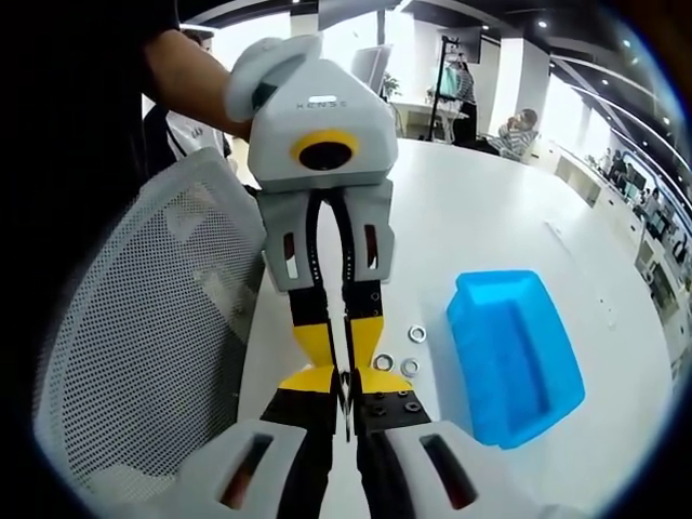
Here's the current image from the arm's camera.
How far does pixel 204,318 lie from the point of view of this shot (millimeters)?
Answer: 199 millimeters
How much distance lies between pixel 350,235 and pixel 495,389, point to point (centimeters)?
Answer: 16.0 centimeters
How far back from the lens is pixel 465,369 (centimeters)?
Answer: 18.0 centimeters
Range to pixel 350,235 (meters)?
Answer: 0.137 meters
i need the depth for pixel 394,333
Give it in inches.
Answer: 8.6 inches
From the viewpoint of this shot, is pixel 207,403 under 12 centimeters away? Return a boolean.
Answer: false
